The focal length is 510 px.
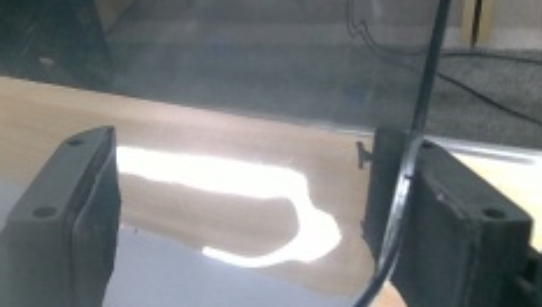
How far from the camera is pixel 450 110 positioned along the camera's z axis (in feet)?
4.017

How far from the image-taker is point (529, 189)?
9.57 inches

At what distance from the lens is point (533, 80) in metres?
1.260

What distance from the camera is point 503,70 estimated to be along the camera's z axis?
4.239ft

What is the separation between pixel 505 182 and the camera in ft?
0.810

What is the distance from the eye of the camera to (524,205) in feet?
0.775

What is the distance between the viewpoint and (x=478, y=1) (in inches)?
50.17

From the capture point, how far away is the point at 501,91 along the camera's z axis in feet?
4.086
